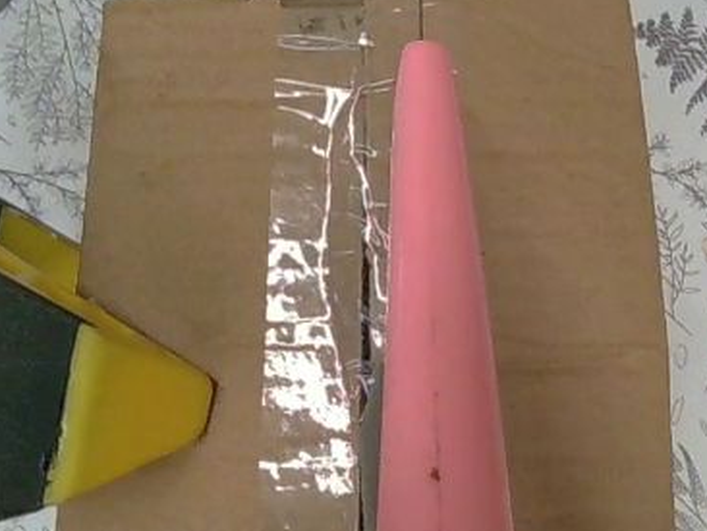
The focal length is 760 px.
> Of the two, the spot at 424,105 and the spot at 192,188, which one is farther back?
the spot at 192,188
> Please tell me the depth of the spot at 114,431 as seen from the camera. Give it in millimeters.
151 mm
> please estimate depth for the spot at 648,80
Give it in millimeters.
360 mm
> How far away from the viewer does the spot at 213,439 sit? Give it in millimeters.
171 mm
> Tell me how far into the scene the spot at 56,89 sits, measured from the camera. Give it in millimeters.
377 mm
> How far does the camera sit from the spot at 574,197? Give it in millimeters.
176 mm
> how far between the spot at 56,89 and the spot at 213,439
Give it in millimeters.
264 mm
